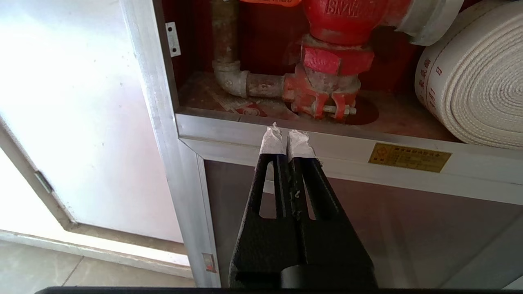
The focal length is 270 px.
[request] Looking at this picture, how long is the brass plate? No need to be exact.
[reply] close to 9 centimetres
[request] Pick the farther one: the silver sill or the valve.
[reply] The silver sill is the farther one.
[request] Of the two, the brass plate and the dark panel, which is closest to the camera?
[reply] The brass plate, by the look of it.
